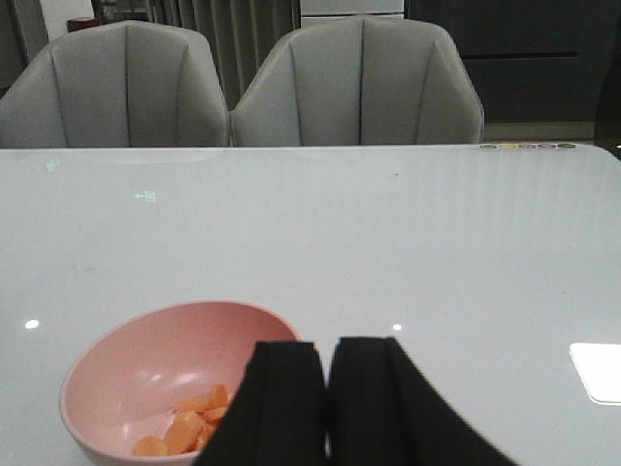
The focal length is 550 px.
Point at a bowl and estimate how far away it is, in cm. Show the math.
Location: (165, 356)
Endpoints: (93, 462), (225, 301)
Size in pixels = sqrt((225 - 93)^2 + (462 - 301)^2) = 208 px
Real size ≈ 13.4 cm
Depth = focal length * real size / size in pixels = 550 * 13.4 / 208 = 35.4 cm
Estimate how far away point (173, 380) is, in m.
0.378
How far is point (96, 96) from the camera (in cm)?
113.7
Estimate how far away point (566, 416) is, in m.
0.353
